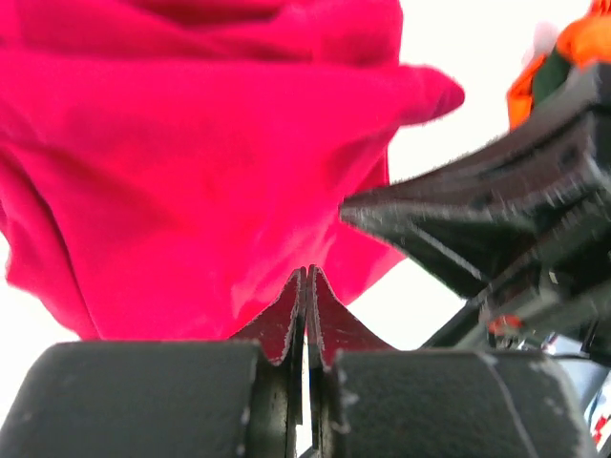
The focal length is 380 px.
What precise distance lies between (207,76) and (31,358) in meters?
0.163

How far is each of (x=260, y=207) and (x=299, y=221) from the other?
0.026 metres

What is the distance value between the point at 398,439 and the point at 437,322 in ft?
1.234

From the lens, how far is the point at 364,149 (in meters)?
0.222

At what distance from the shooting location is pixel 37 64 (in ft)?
0.469

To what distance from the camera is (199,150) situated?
0.179 m

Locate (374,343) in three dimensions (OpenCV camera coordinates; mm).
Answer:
(13, 23, 78)

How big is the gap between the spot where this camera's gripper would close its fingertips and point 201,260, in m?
0.075

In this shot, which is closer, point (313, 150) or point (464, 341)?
point (313, 150)

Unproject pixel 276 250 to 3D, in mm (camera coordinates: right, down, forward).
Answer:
(-20, 12, 219)

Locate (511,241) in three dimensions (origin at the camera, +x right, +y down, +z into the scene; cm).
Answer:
(8.3, 0.5, 15.3)

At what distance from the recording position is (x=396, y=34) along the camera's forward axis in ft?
0.740

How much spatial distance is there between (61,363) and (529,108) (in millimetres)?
419

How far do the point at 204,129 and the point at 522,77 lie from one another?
0.336m

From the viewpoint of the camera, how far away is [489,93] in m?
0.346

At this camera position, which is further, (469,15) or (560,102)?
(469,15)

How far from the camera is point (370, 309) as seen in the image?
0.316 metres

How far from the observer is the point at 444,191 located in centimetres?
15.2

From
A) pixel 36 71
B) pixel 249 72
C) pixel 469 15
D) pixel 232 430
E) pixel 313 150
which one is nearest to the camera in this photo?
pixel 232 430

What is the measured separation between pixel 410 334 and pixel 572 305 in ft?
0.784

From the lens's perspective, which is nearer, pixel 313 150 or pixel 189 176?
pixel 189 176

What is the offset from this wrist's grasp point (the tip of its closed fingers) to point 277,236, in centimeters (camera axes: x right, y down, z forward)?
(-1.8, -1.5, 6.7)

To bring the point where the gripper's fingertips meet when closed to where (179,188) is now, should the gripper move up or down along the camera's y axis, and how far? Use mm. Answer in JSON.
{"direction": "up", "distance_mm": 39}

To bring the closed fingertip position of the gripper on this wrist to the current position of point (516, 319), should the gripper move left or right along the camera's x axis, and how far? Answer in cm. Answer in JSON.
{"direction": "right", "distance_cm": 8.5}

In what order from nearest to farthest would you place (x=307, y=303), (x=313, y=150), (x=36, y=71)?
(x=307, y=303) < (x=36, y=71) < (x=313, y=150)

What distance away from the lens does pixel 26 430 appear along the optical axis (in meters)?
0.030

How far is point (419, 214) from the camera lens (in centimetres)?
16.2
